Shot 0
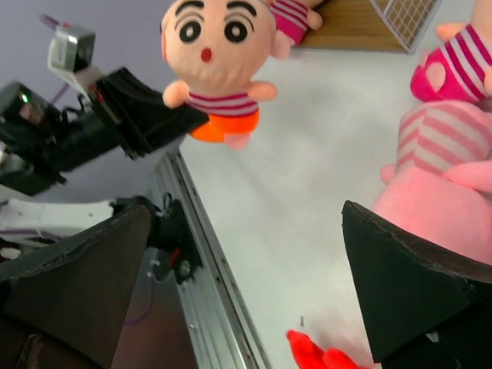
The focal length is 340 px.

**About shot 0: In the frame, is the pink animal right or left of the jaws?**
right

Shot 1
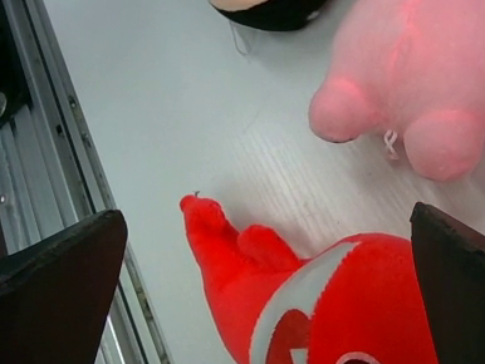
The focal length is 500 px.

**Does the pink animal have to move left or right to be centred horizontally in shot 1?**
left

